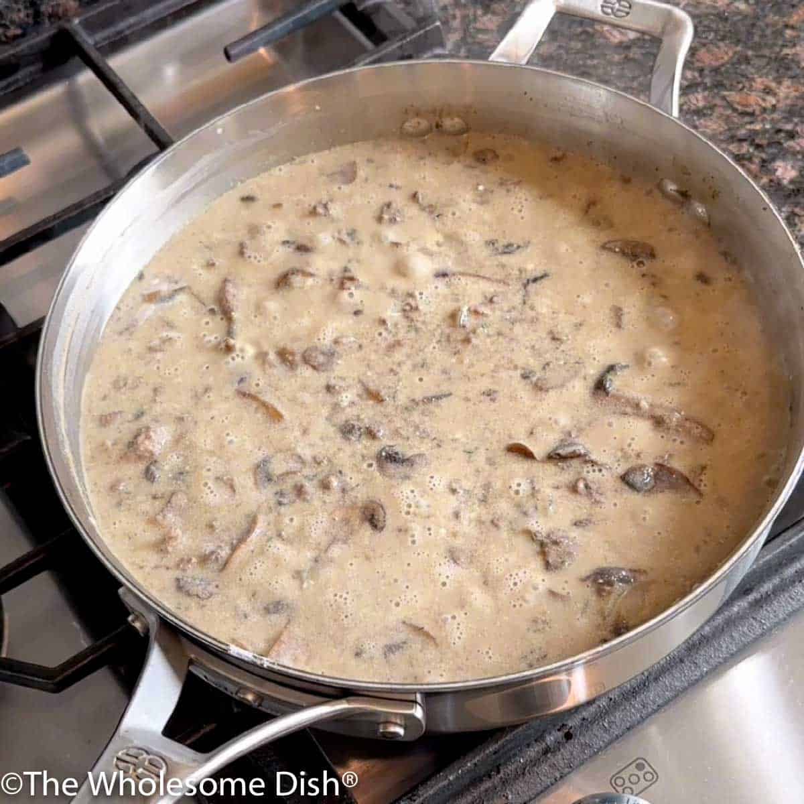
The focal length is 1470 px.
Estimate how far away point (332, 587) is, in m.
0.502
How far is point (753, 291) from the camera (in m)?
0.564
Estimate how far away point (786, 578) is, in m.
0.507
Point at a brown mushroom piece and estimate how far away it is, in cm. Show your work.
Position in the image: (648, 407)
Endpoints: (595, 382), (712, 439)
Span in the image = √((712 − 595)² + (439 − 382)²) = 130 px
Physical span ≈ 4.8 cm
Depth = focal length × physical span ÷ span in the image = 1470 × 4.8 ÷ 130 = 54.3 cm
